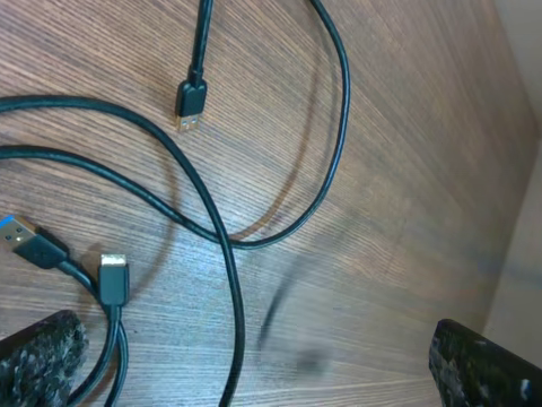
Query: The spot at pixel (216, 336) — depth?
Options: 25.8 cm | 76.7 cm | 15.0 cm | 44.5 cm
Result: 25.8 cm
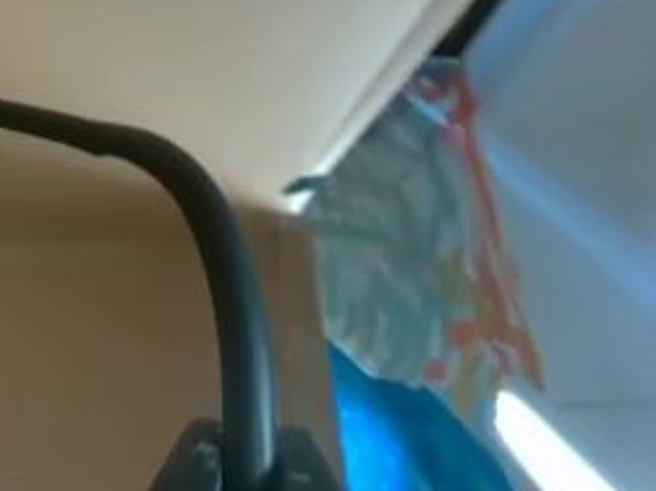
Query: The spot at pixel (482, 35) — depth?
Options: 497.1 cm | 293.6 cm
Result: 293.6 cm
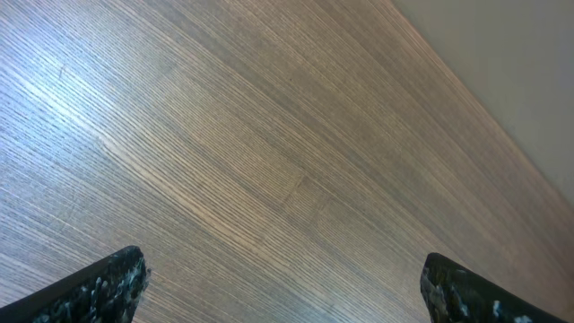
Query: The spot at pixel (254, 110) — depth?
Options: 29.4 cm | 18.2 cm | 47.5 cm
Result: 29.4 cm
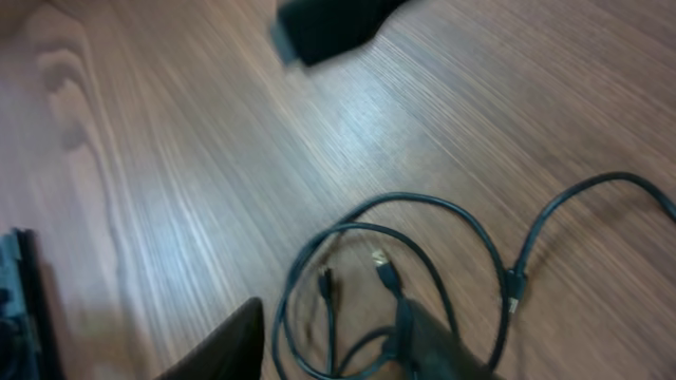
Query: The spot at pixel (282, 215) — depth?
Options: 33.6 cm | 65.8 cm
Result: 33.6 cm
